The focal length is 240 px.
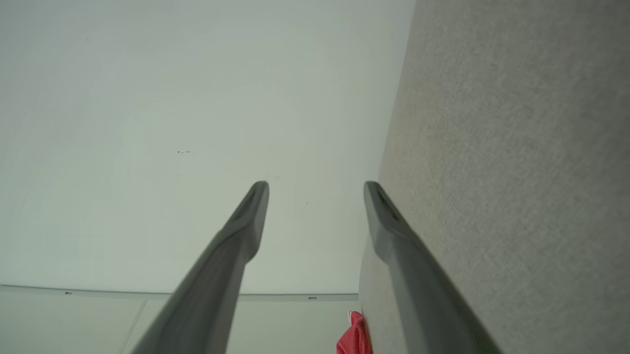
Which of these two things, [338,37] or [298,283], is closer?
[338,37]

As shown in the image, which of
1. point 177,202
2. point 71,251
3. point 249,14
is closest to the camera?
point 249,14

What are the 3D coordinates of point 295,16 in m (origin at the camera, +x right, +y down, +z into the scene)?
(-0.038, -0.321, 0.481)

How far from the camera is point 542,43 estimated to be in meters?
0.13

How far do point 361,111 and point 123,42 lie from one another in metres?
0.56

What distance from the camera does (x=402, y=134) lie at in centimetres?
34.3

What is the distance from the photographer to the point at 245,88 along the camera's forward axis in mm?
567

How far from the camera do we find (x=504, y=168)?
6.23 inches

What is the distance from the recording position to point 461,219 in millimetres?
203

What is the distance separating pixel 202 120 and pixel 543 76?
643 millimetres

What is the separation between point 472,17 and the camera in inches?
7.38

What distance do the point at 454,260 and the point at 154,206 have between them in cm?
85.1

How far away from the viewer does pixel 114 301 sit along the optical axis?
0.87 metres

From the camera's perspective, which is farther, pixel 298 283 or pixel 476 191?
pixel 298 283

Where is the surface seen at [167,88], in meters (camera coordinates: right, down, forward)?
(-0.350, -0.207, 0.565)

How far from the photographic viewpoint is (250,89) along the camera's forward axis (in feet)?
1.86

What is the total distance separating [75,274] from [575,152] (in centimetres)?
153.6

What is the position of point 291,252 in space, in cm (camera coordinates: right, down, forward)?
(-8.6, 29.8, 92.0)

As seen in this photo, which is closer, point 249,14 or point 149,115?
point 249,14

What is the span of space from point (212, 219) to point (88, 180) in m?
0.39

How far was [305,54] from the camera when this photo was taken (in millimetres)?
522

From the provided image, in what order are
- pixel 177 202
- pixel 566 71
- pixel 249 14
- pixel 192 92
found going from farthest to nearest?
pixel 177 202
pixel 192 92
pixel 249 14
pixel 566 71

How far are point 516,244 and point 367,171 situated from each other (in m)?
0.56
